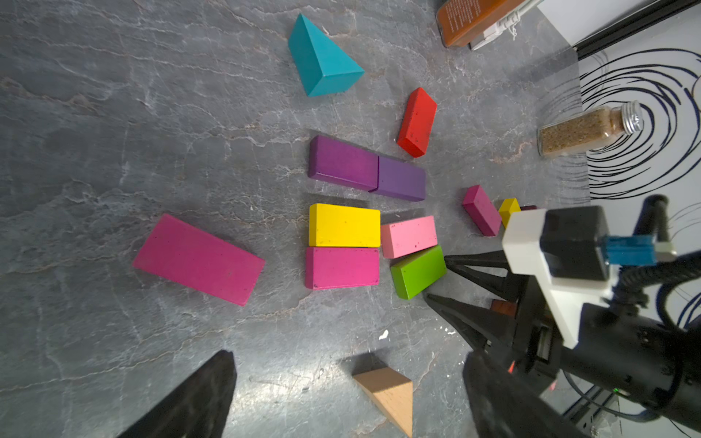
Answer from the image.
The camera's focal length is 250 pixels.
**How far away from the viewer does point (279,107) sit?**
Around 185 mm

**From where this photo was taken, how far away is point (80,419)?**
Around 119 mm

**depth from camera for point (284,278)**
Around 178 mm

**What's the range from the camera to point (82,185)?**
Around 126 mm

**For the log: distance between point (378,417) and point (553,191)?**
Around 486 mm

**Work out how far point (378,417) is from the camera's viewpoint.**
Around 212 mm

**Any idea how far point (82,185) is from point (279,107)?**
Around 121 mm

